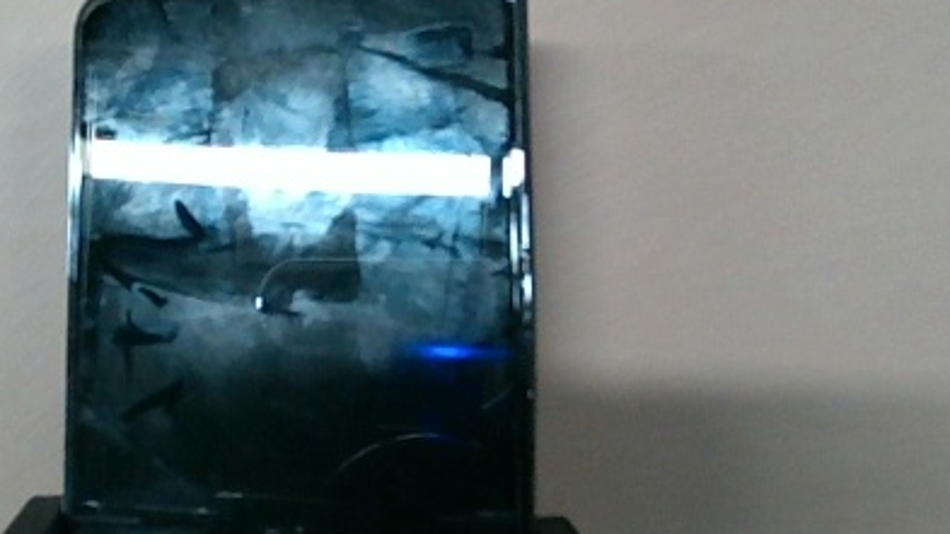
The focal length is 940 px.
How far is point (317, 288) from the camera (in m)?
0.140
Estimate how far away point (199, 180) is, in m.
0.144
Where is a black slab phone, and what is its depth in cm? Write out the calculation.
Position in the image: (300, 351)
Opposite edges: (68, 372), (533, 372)
Size in pixels = 533 − 68 = 465 px
Real size ≈ 7.1 cm
Distance from the camera = focal length × real size / size in pixels = 940 × 7.1 / 465 = 14.4 cm
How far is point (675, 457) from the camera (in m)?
0.166
